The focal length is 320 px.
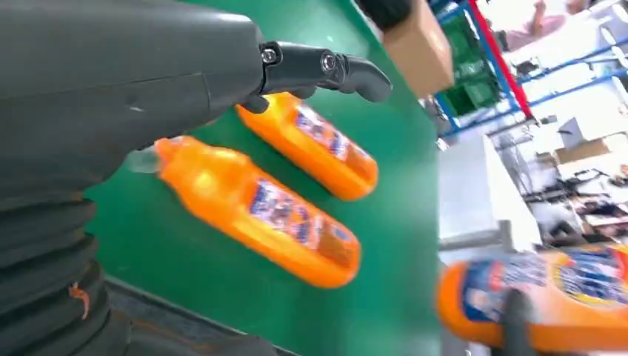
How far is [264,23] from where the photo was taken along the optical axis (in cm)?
50.2

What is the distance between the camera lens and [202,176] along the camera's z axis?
11.30 inches

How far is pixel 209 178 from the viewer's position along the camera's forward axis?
0.948 ft

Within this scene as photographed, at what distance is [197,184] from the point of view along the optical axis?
0.29 meters
